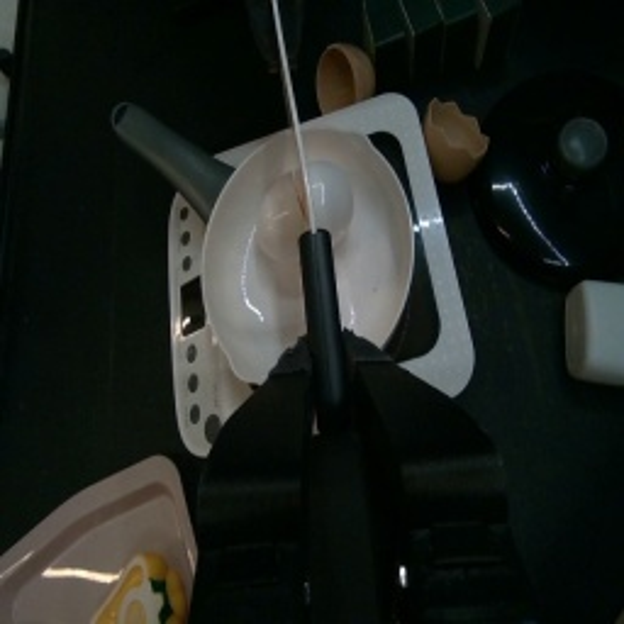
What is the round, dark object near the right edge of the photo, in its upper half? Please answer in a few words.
A black lid with a knob
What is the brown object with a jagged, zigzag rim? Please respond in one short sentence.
It is a broken eggshell, or a toy made to look like one.
i need the depth for the surface at (600, 125)
Round it. Write numbers in words.
twenty-five centimetres
Could you work out the distance between the white bowl-shaped pan at (366, 259) and the black lid at (559, 171)? Round it. Write numbers in words.
fourteen centimetres
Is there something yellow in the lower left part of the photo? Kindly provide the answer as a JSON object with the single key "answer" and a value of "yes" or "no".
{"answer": "yes"}
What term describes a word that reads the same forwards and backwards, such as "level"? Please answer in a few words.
A palindrome
Tell me the distance between the surface at (432, 566) and the surface at (500, 110). Round it. Write numbers in words.
twenty-seven centimetres
